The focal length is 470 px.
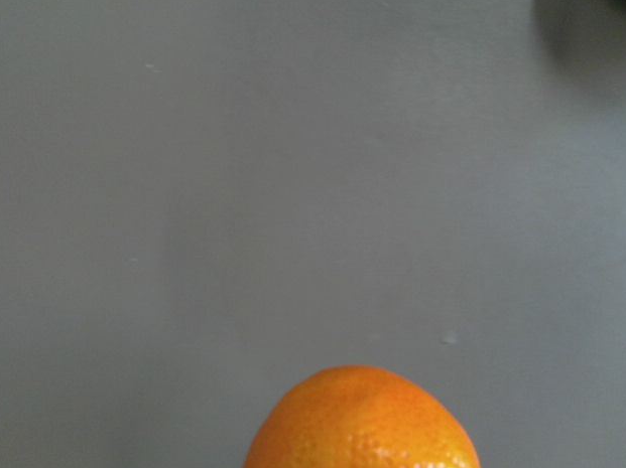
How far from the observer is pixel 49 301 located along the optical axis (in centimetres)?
23.6

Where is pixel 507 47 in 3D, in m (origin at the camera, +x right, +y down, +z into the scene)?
(0.097, -0.093, 0.232)

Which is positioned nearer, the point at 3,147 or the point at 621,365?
the point at 621,365

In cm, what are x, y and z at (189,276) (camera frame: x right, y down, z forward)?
(-6.2, 2.1, 23.2)

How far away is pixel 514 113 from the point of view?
0.753ft

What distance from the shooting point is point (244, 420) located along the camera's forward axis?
225 mm

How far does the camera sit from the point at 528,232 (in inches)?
8.84

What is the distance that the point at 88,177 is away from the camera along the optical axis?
239 millimetres

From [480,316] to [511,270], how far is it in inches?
1.06

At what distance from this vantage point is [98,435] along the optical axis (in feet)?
0.751

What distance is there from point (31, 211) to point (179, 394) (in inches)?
4.73

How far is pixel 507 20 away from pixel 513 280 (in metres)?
0.130

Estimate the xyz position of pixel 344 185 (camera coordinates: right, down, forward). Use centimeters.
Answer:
(1.6, -2.4, 23.2)

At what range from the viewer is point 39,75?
0.245 metres

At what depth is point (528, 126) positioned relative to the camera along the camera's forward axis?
0.229 metres

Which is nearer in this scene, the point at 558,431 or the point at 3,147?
the point at 558,431

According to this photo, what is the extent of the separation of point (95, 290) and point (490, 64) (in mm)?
228

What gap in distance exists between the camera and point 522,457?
0.216 m

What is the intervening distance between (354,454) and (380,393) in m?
0.019

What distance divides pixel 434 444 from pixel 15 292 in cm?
21.8

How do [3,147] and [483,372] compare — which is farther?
[3,147]
